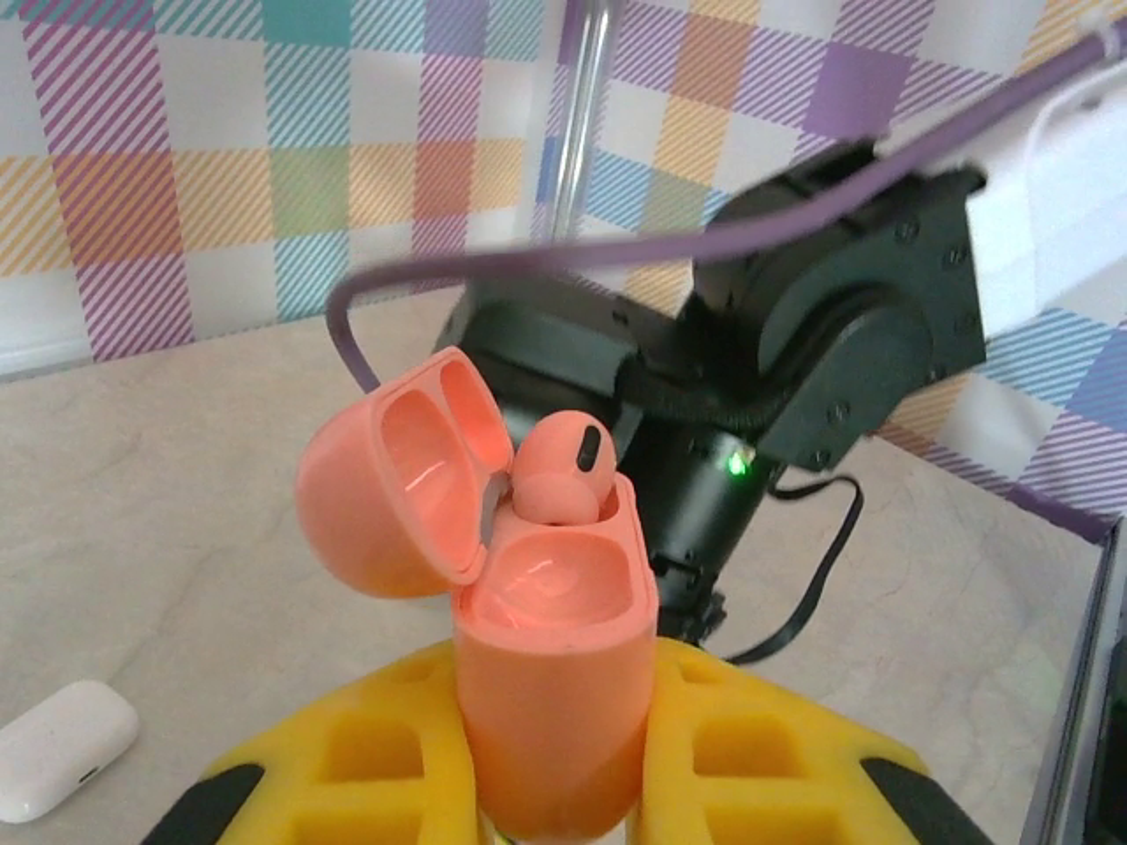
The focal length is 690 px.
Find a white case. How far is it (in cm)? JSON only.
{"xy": [62, 754], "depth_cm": 29.7}
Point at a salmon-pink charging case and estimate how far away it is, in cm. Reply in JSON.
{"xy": [552, 678], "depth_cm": 6.3}
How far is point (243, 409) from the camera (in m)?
0.565
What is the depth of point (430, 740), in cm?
6.6
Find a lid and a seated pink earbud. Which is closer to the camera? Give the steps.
Lid: at (393, 477), depth ≈ 6.3 cm
Seated pink earbud: at (564, 467), depth ≈ 9.5 cm
Compare the depths: 6.3 < 9.5
Answer: lid
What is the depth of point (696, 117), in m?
0.828
